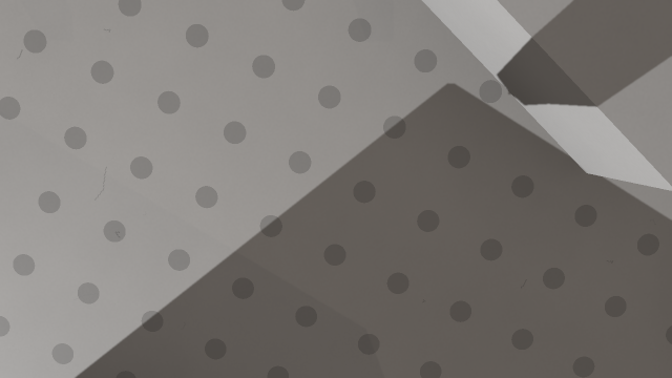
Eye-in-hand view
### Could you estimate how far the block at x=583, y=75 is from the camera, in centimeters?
13.2 cm

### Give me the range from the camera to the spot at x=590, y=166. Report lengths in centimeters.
17.4 cm

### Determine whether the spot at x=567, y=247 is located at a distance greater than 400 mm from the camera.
Nope

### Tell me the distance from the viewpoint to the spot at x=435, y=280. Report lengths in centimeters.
18.8 cm

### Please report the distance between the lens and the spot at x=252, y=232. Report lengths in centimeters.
18.6 cm

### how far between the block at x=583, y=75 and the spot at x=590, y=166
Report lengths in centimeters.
5.0 cm

